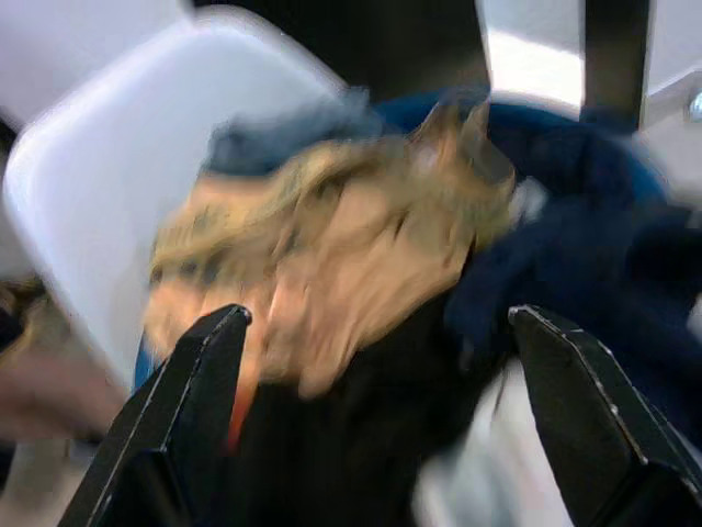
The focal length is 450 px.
Along the viewing direction, how far away is the spot at column 110, row 175 (m)?
Answer:
That's 0.357m.
distance from camera to the spot at column 451, row 245 (m)?
Answer:
It's about 0.247m away.
Distance from the spot at column 237, row 342 to the spot at column 451, row 245 (m)?
Answer:
That's roughly 0.165m.
Assess if the spot at column 212, row 393 is at a larger distance from the camera than the spot at column 124, row 149. Return a boolean.
Answer:
false
What's the difference between how far the spot at column 131, row 105 is and how far the spot at column 237, row 342 is from the camera (m)?
Answer:
It's 0.258m deeper.
I want to know how far the spot at column 338, row 213 is from the camera. Measure in m.
Answer:
0.280m or so.
